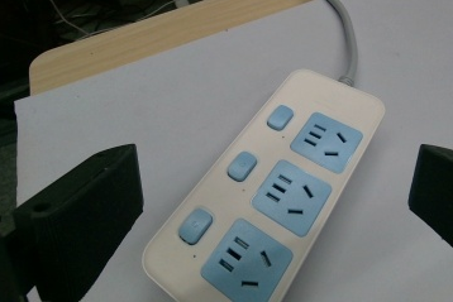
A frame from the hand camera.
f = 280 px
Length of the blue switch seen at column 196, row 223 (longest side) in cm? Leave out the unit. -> 1.8
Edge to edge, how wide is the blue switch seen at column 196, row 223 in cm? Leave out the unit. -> 1.2
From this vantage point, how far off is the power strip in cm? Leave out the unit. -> 13.5
